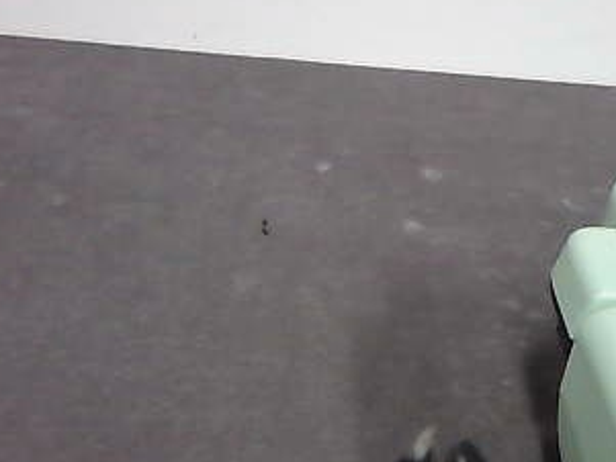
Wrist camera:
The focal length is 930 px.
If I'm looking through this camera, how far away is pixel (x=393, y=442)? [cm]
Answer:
33.1
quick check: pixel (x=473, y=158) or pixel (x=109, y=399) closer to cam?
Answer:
pixel (x=109, y=399)
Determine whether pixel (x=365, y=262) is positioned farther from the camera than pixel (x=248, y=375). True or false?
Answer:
true
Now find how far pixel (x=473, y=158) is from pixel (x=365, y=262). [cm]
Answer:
15.6
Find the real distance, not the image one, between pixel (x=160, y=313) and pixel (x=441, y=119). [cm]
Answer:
29.5
